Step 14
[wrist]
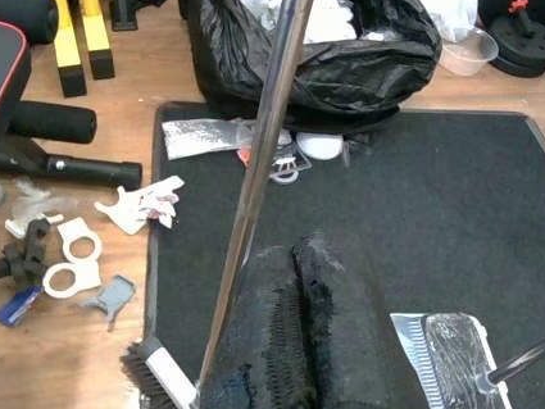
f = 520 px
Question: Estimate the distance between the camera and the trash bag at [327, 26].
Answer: Roughly 1.007 m from the viewpoint.

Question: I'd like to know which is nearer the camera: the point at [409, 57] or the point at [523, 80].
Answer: It looks like the point at [409, 57] is nearer.

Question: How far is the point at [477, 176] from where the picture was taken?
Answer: I'd estimate 1.077 m.

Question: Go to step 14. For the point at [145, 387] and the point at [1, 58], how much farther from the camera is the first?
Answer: The point at [145, 387] is 0.268 m farther back.

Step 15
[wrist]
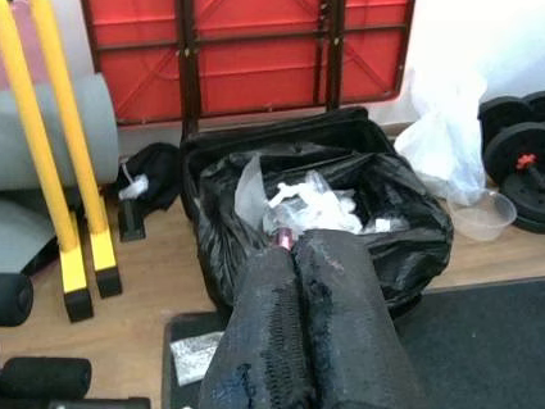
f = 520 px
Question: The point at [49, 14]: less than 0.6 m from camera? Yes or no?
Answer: No.

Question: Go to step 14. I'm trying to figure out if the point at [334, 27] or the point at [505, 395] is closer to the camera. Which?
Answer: The point at [505, 395] is the nearer one.

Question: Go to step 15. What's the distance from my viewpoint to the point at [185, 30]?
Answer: Looks like 1.147 m.

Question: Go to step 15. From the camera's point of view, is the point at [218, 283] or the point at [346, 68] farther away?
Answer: the point at [346, 68]

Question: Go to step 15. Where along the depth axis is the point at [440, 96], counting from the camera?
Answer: The depth is 1.353 m.

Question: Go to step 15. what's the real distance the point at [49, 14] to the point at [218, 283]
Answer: 0.554 m or so.

